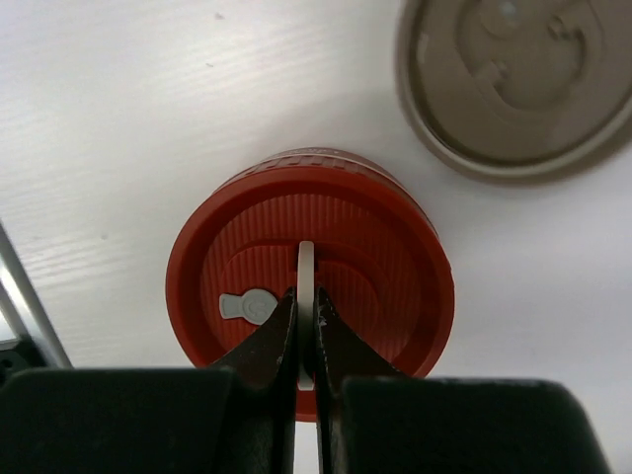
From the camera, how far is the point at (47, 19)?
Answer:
About 17.8cm.
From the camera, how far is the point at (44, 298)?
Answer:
About 23.4cm.
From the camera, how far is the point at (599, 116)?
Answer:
About 16.5cm.
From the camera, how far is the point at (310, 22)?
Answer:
About 17.0cm.
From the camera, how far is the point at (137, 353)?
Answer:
About 24.3cm.
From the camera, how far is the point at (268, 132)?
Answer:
About 18.8cm.
